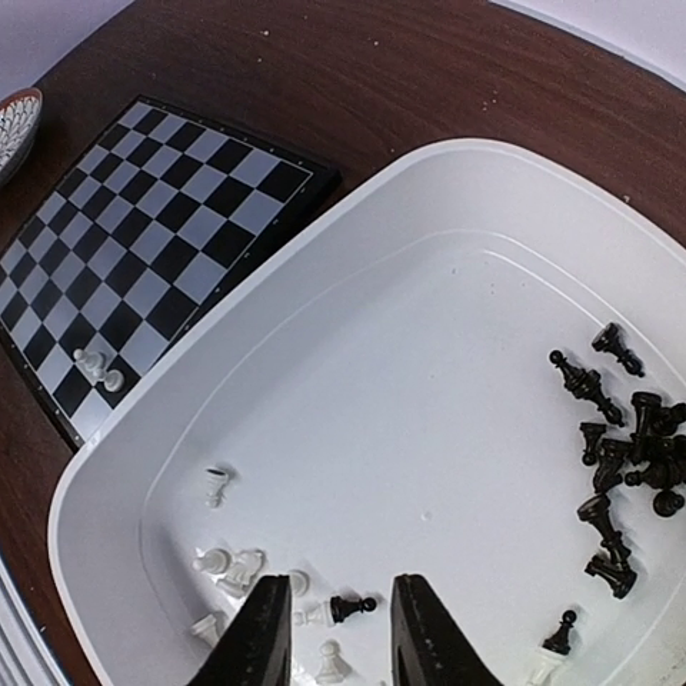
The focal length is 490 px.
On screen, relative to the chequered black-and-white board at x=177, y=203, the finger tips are lower.
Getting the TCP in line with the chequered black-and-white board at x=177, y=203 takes 5 in to the left and 2 in up.
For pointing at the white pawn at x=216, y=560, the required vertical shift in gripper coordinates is down.
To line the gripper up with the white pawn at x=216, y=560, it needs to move 3 in to the left.
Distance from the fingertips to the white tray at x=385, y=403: 8 in.
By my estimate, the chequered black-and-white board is 14 in from the camera.
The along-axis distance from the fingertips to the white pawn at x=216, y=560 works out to 5 in.
